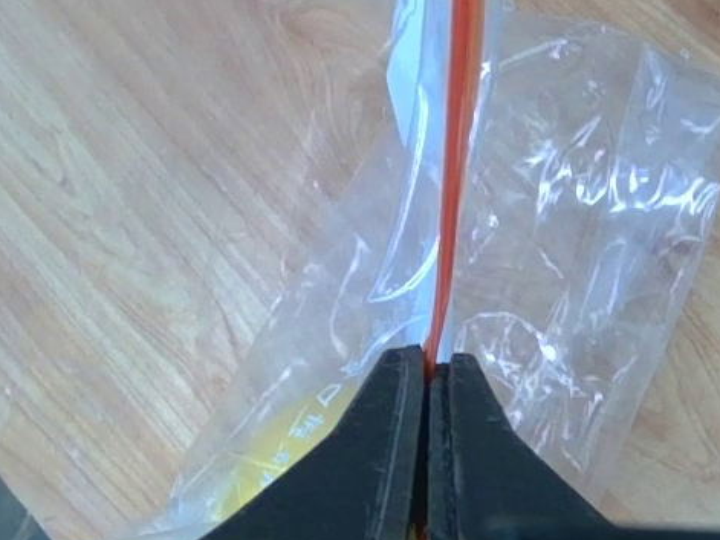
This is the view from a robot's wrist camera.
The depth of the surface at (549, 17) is 12.1 inches.
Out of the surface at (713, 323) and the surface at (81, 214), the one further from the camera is the surface at (81, 214).
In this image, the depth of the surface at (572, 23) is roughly 12.1 inches.
